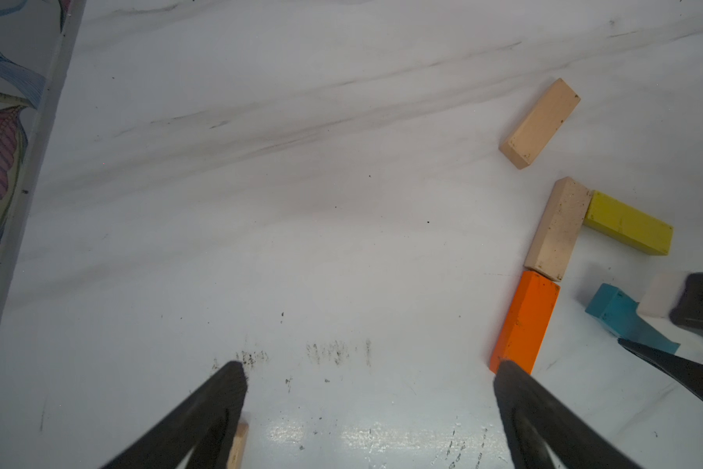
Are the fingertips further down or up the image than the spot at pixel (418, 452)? The fingertips are further up in the image.
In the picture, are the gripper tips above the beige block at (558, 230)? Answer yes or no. No.
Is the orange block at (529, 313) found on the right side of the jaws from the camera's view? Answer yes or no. Yes.
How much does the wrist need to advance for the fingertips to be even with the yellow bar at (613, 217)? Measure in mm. Something like 159 millimetres.
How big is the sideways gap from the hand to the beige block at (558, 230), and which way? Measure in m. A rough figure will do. Approximately 0.17 metres to the right.
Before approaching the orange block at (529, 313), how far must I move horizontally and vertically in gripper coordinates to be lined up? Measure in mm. Move 134 millimetres to the right and 73 millimetres down.
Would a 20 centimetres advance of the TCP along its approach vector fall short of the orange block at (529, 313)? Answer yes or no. No.
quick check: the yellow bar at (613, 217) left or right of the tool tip Right.
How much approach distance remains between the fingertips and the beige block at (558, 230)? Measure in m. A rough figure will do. 0.15 metres ahead.
